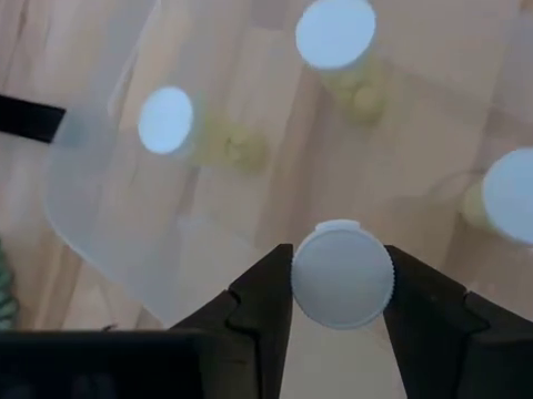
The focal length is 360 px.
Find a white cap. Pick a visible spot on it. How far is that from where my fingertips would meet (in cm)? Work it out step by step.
Where the fingertips would meet: pixel (339, 265), depth ≈ 11.0 cm
White cap: pixel (343, 269), depth ≈ 8.8 cm
Forward = object depth − fingertip depth = 8.8 − 11.0 = -2.2 cm
Right of the fingertips ≈ -0.1 cm
Down from the fingertips ≈ -0.3 cm
Distance = √(forward² + right² + down²) = √((-2.2)² + (-0.1)² + (-0.3)²) = 2.2 cm
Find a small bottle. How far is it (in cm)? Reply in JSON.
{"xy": [337, 27], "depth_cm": 11.8}
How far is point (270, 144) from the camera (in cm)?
19.5
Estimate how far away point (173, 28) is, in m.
0.219
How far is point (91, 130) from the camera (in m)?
0.233
